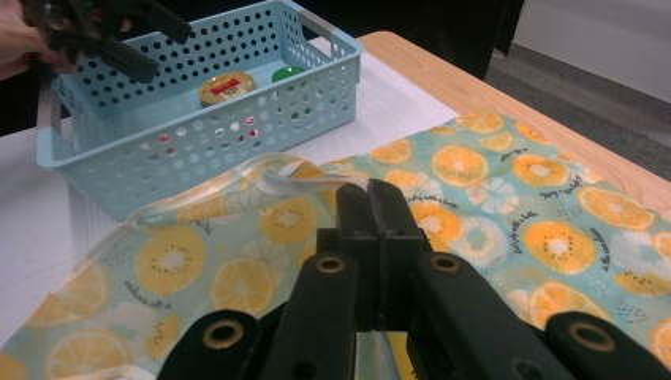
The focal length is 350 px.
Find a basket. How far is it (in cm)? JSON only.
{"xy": [146, 144], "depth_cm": 28.0}
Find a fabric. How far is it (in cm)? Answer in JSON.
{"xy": [565, 243], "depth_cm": 26.0}
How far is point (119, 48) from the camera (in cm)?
27.2
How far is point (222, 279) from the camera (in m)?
0.264
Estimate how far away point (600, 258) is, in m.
0.247
